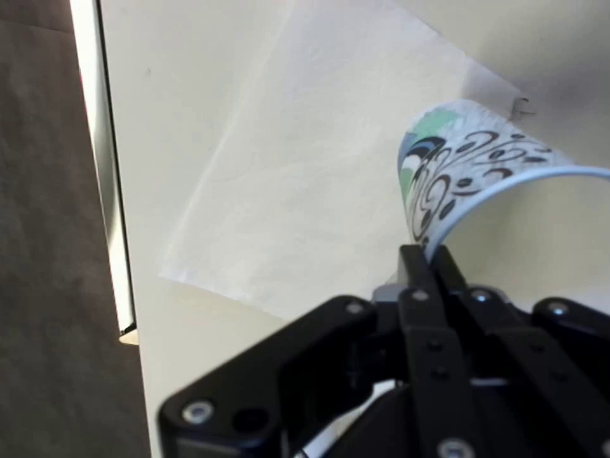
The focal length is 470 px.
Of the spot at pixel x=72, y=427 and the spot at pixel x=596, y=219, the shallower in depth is the spot at pixel x=596, y=219.
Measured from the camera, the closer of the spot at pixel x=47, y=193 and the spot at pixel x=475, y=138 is the spot at pixel x=475, y=138.
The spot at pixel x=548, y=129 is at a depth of 12.5 inches.
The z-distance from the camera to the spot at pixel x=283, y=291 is 17.0 inches.
